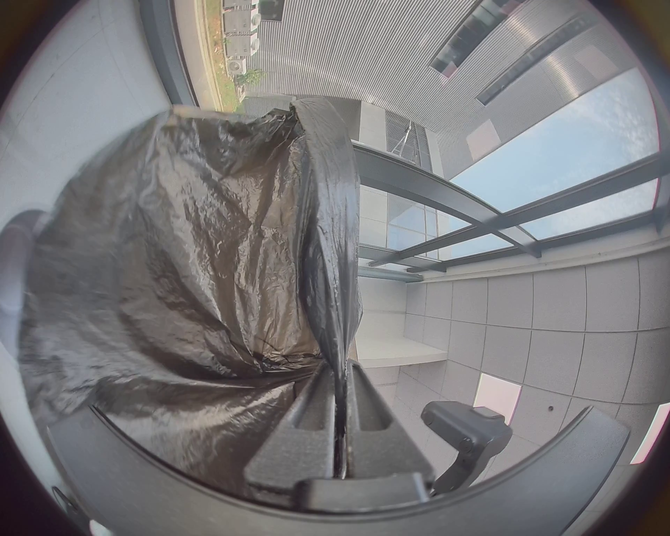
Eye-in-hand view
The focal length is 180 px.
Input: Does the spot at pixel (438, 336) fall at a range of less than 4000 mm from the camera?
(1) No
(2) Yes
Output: (2) Yes
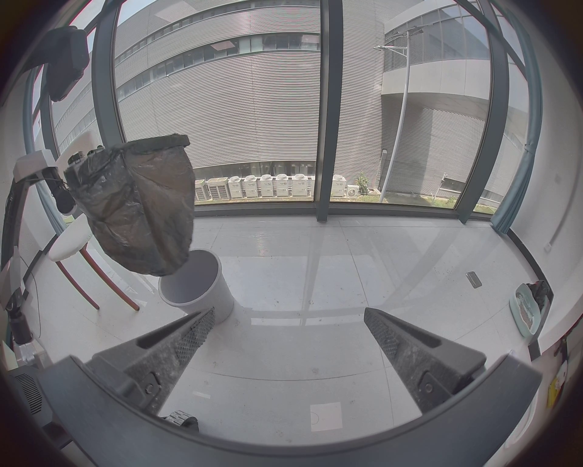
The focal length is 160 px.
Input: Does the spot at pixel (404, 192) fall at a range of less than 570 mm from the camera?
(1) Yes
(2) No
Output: (2) No
